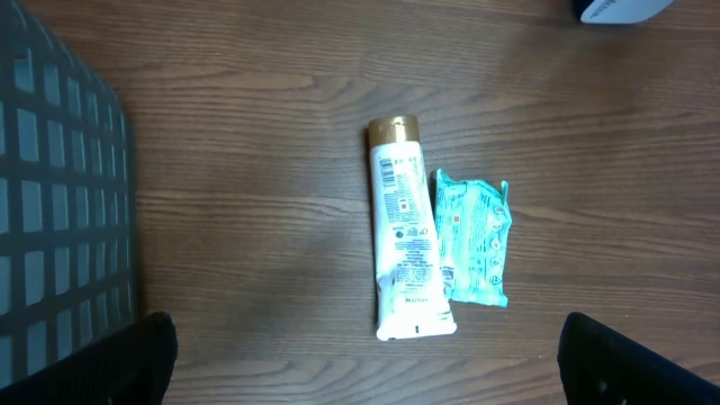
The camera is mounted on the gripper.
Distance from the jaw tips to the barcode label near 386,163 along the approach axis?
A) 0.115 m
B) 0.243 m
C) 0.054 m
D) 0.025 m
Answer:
B
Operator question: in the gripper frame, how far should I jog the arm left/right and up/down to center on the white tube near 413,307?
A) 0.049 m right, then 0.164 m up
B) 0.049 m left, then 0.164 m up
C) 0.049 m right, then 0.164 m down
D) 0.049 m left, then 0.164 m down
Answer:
C
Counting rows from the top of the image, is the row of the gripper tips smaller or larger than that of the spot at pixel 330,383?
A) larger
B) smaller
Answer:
B
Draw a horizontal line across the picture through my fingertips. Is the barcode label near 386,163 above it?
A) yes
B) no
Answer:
A
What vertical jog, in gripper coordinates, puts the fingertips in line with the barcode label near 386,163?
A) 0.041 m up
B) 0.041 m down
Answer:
B
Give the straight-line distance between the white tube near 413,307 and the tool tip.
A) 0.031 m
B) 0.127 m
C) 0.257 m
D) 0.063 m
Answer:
C
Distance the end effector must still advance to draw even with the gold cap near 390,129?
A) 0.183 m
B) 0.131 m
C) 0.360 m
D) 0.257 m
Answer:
D
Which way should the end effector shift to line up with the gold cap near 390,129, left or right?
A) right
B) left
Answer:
A
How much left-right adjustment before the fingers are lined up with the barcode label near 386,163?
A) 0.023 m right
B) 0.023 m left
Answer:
A
